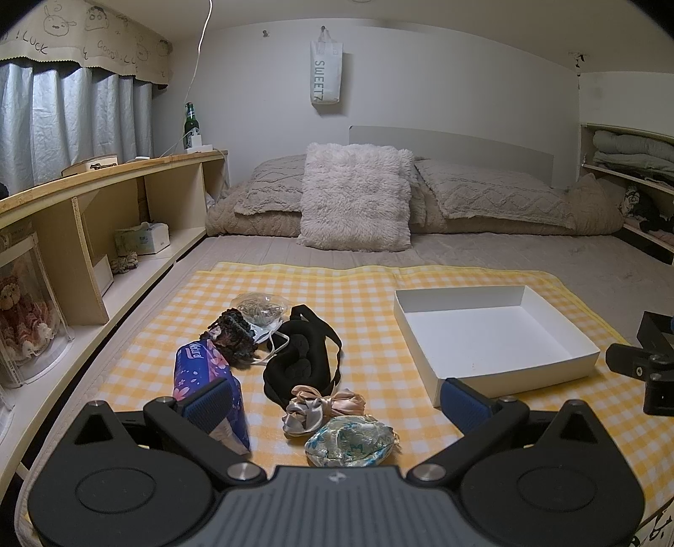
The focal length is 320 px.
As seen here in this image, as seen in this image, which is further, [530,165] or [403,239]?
[530,165]

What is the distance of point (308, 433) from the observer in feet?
1.101

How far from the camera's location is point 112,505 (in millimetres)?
40

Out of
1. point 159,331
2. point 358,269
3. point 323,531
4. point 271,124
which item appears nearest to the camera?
point 323,531

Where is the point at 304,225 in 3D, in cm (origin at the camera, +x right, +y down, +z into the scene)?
(-10.3, -26.6, 99.7)

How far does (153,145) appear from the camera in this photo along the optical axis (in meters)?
1.137

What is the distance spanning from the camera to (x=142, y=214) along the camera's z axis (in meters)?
1.001

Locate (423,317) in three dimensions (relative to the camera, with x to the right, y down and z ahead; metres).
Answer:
(0.172, 0.021, 0.601)

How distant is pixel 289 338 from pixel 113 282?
1.693 feet

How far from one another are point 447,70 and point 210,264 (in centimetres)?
137.1

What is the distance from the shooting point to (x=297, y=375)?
435mm

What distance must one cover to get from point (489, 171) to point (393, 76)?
0.628m

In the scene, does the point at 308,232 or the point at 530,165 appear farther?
the point at 530,165

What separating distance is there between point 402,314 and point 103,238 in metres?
0.884

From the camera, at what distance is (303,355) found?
483mm

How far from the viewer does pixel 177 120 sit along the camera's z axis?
1152 mm

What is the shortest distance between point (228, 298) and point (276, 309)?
0.144 metres

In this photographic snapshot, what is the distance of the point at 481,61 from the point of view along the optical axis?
1.072 metres

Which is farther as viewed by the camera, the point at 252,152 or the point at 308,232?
the point at 252,152

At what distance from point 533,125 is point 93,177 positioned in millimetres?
1876

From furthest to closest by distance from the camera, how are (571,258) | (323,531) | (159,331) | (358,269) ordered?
(571,258), (358,269), (159,331), (323,531)

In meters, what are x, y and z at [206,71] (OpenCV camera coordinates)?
(-0.598, -1.086, 1.051)

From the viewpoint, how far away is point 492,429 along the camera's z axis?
0.075 m
